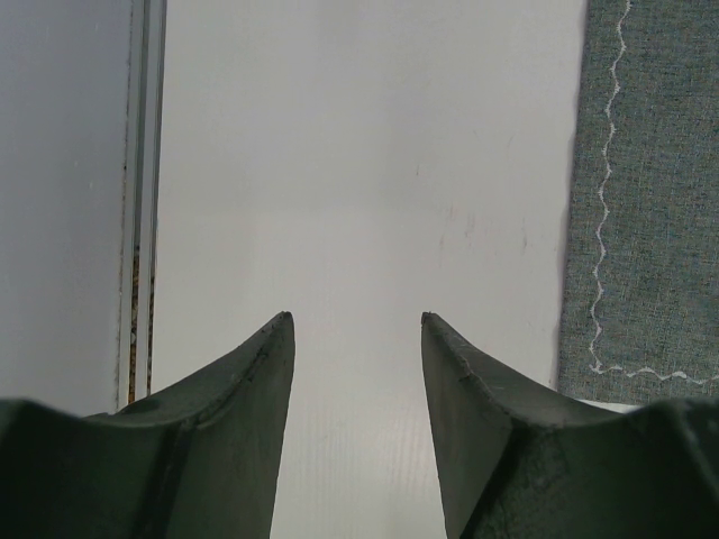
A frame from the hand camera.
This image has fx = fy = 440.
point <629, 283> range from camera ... 250 mm.
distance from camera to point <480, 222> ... 266 mm.
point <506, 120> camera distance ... 260 mm.
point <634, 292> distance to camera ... 250 mm.
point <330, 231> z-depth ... 284 mm.
